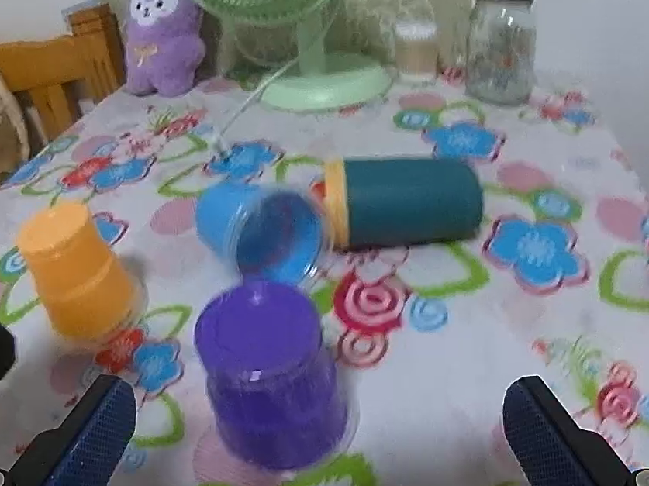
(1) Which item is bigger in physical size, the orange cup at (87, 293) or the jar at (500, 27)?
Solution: the jar
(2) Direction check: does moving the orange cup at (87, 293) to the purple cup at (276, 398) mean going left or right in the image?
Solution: right
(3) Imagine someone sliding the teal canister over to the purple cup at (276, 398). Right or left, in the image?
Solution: left
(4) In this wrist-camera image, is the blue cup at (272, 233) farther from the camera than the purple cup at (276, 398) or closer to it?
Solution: farther
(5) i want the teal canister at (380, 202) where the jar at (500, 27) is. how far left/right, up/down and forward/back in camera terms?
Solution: right 16.2 centimeters, then up 21.5 centimeters, then forward 15.0 centimeters
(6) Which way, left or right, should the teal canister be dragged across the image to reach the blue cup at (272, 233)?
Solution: left
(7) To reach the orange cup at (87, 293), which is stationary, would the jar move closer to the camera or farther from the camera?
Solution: closer
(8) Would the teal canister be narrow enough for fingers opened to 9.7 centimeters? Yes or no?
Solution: yes
